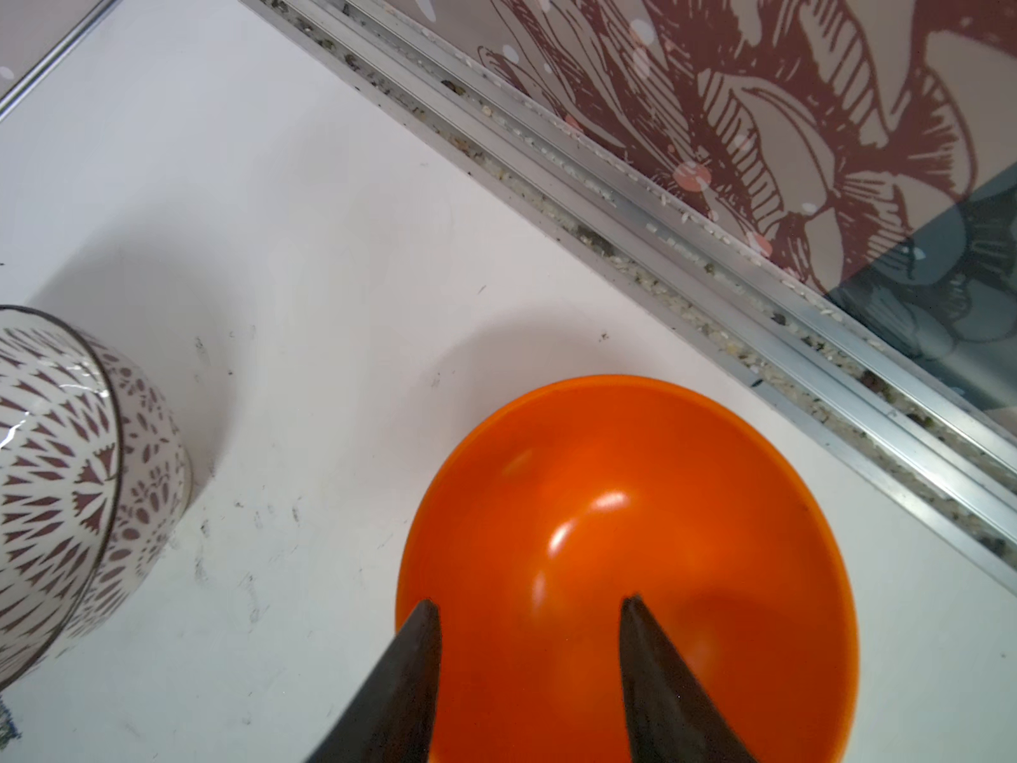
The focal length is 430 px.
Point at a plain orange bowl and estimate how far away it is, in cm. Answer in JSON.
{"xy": [615, 528], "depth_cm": 14.0}
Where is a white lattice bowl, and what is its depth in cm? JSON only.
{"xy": [21, 501], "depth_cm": 17.0}
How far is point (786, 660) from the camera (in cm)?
11.2
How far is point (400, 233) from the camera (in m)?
0.197
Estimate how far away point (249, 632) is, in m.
0.170
